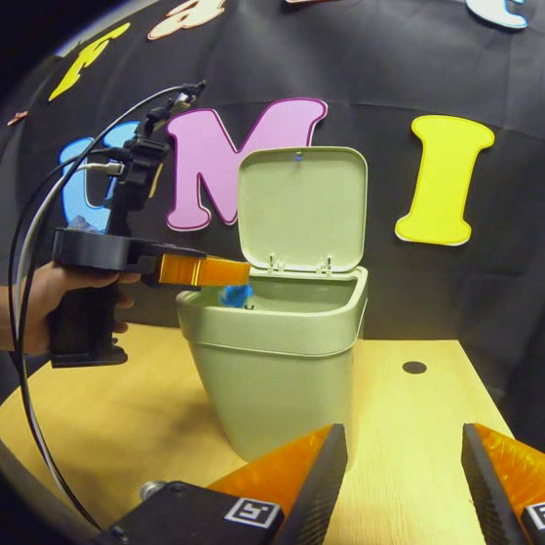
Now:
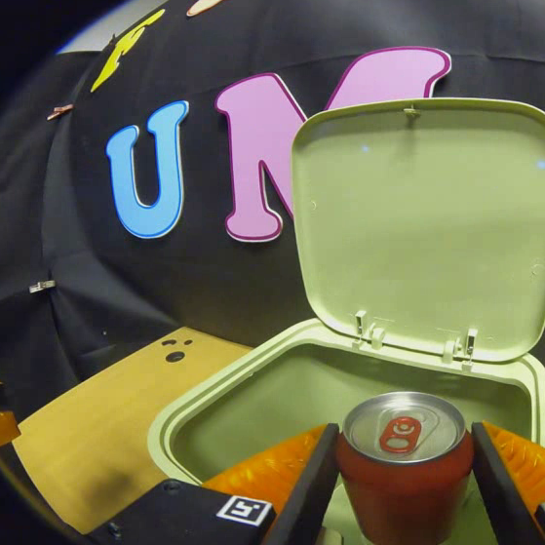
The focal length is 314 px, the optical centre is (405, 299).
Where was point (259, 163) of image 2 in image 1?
[197, 174]
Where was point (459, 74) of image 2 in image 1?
[331, 117]
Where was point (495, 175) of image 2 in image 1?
[335, 180]
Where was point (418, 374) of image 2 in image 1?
[304, 287]
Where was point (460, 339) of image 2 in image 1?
[324, 261]
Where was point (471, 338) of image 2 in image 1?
[329, 259]
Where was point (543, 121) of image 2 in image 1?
[357, 154]
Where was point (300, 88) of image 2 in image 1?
[230, 124]
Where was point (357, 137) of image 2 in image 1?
[274, 164]
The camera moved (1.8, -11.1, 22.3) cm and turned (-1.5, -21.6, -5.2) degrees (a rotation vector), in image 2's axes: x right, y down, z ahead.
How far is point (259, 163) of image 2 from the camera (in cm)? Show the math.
In image 1: (197, 174)
Lens distortion: too large to triangulate
Estimated depth ≈ 36.6 cm
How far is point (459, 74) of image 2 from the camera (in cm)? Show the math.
In image 1: (331, 117)
Lens distortion: too large to triangulate
Estimated depth ≈ 26.0 cm
